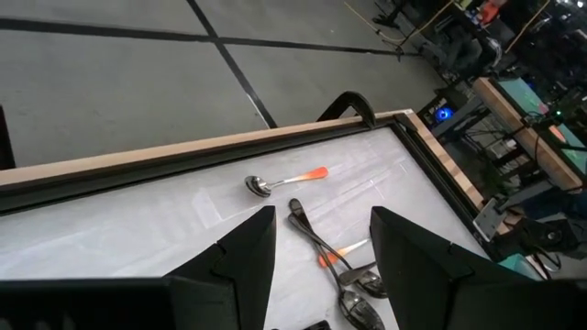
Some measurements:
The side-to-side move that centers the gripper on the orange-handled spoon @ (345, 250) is 6 centimetres to the right.
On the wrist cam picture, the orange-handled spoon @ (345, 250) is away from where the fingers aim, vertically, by 20 centimetres down.
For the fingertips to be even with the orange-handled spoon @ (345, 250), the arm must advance 26 centimetres.
